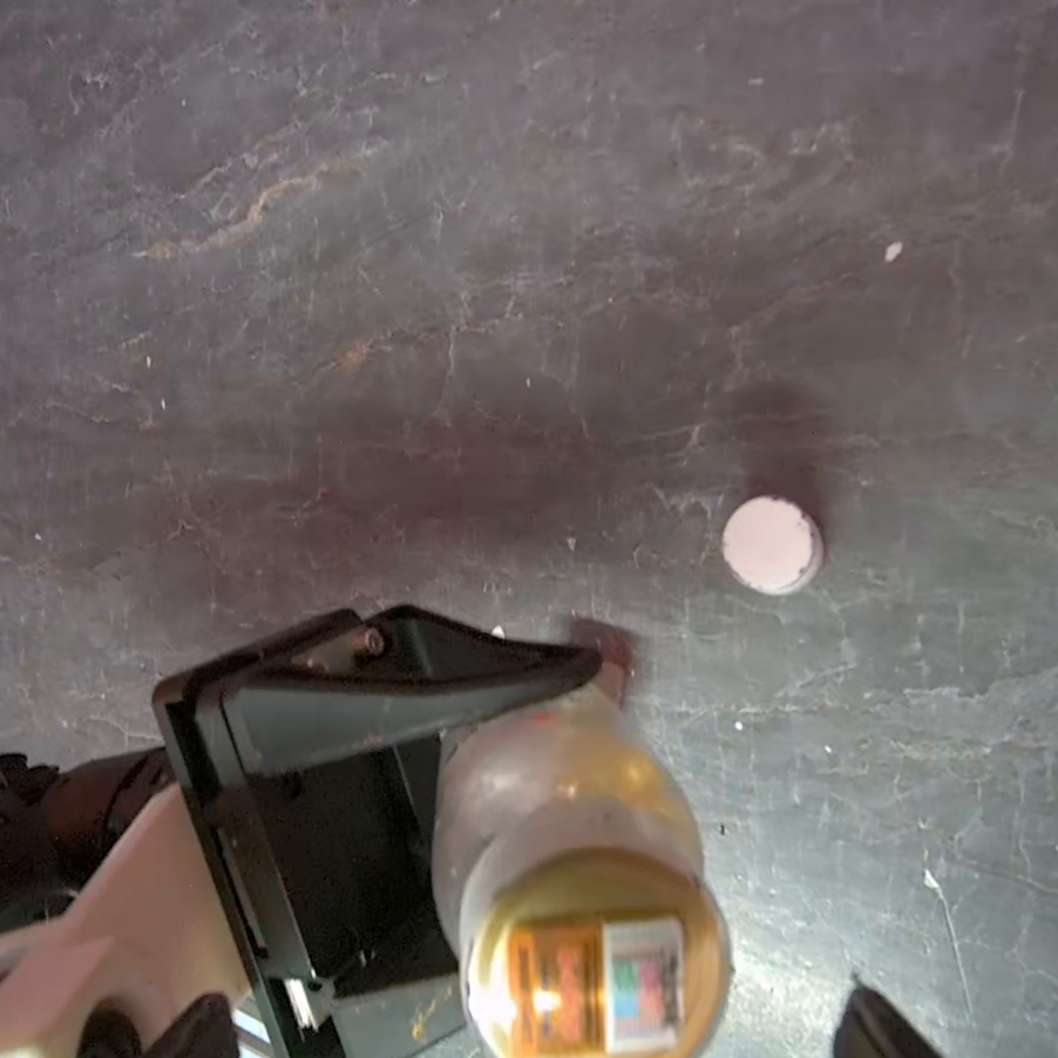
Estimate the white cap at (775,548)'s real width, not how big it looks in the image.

approximately 35 millimetres

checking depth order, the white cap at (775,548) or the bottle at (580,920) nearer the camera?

the bottle

